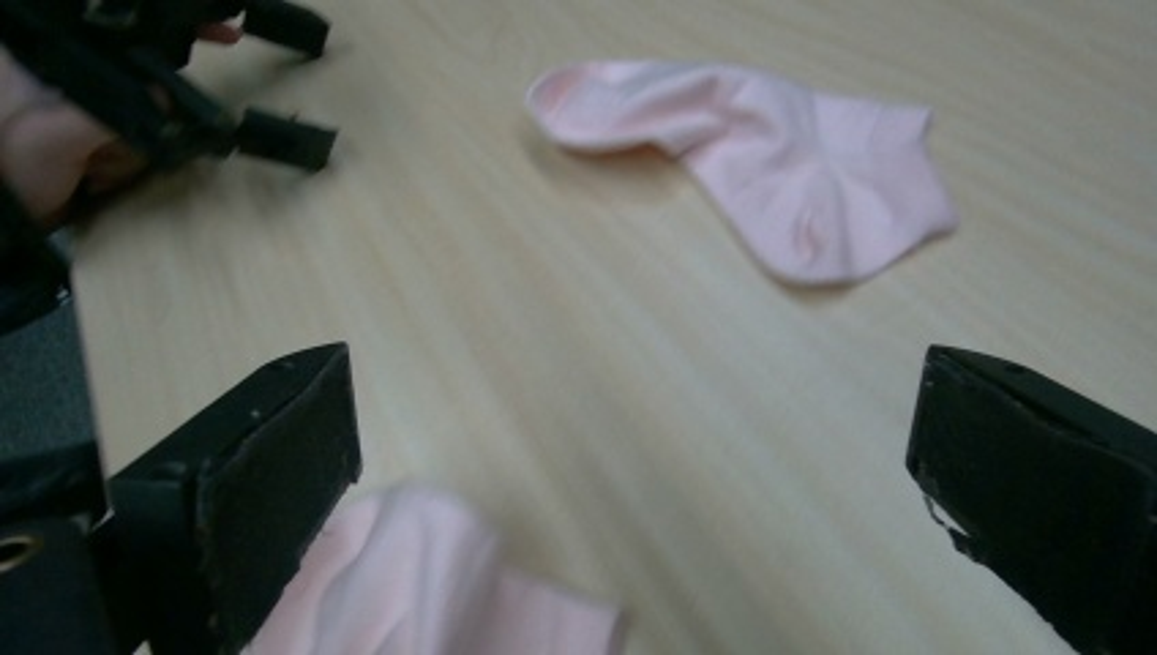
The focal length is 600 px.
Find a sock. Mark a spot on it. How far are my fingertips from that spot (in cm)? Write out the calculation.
Where the fingertips would meet: pixel (624, 361), depth ≈ 11.2 cm
Sock: pixel (809, 162), depth ≈ 24.0 cm
Ahead = object depth - fingertip depth = 24.0 - 11.2 = 12.8 cm
Right of the fingertips ≈ 8.5 cm
Down from the fingertips ≈ -7.3 cm
Straight-line distance = √(ahead² + right² + down²) = √(12.8² + 8.5² + (-7.3)²) = 17.0 cm
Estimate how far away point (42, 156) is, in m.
0.265
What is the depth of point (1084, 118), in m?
0.228
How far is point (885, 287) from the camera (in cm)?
21.0
